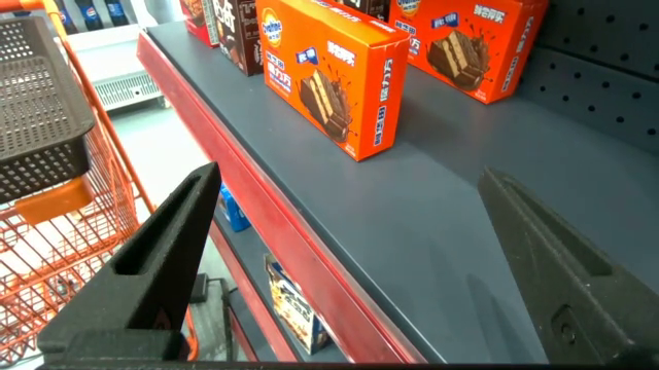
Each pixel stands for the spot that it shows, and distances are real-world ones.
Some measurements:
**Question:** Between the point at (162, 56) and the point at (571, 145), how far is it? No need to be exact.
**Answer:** The distance from the point at (571, 145) to the point at (162, 56) is 517 mm.

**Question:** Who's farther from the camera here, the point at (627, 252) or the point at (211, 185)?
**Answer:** As for the point at (627, 252) and the point at (211, 185), the farther away is the point at (627, 252).

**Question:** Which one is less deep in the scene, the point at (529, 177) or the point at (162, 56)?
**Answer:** Looking at the point at (529, 177) and the point at (162, 56), what sits nearer the lens is the point at (529, 177).

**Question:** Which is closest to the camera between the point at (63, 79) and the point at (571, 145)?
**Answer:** Of the point at (63, 79) and the point at (571, 145), nearest the camera position is the point at (571, 145).

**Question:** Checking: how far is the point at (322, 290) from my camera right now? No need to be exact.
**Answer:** The point at (322, 290) has a depth from the camera of 263 mm.

